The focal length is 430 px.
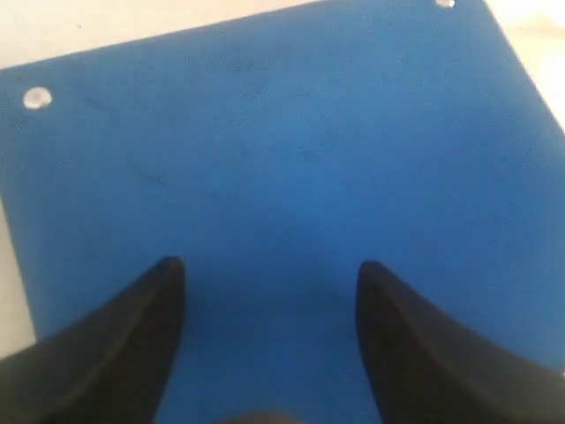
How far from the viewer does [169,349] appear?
10.6 centimetres

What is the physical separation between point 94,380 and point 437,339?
57 mm

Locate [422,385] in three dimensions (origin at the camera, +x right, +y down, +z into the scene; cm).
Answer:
(2.5, 3.4, 7.8)

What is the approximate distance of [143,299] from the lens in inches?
3.54

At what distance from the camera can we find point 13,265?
135 mm

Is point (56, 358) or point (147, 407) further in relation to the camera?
point (147, 407)

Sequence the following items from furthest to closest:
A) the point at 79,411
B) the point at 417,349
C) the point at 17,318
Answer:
1. the point at 17,318
2. the point at 417,349
3. the point at 79,411

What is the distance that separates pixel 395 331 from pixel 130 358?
5.3cm

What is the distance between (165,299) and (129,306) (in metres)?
0.01

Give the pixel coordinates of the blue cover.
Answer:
(291,150)

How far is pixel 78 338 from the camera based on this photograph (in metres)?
0.07

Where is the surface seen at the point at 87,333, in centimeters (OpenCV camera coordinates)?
(-3.3, 2.4, 7.6)

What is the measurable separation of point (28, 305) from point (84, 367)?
0.08 meters

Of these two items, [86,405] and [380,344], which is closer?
[86,405]

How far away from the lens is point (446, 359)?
71 mm

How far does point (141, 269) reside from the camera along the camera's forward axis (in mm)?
142

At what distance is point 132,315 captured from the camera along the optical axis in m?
0.08

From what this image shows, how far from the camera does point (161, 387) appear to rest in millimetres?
101
